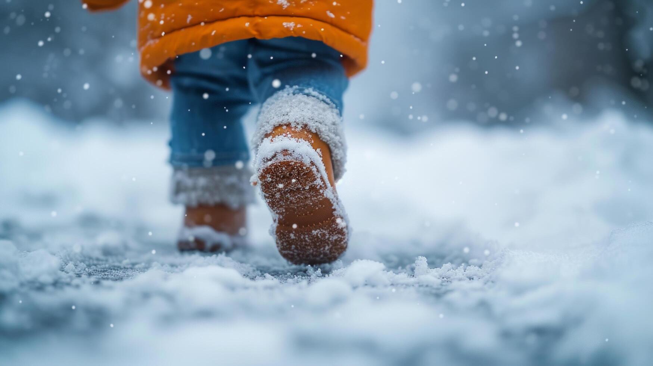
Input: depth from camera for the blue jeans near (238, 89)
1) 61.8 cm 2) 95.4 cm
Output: 1
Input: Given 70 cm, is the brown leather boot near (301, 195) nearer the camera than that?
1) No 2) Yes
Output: 2
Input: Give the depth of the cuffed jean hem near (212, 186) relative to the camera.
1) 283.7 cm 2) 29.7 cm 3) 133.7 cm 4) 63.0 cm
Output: 4
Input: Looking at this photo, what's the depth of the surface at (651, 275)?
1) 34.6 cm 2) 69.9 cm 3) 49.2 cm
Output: 1
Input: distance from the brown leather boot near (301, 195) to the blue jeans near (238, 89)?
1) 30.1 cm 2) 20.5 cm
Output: 2
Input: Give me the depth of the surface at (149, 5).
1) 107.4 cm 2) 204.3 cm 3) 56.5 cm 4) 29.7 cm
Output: 3
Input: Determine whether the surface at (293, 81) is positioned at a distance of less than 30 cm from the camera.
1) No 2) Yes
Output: 1
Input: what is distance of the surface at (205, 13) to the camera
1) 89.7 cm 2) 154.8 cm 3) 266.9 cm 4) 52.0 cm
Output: 4
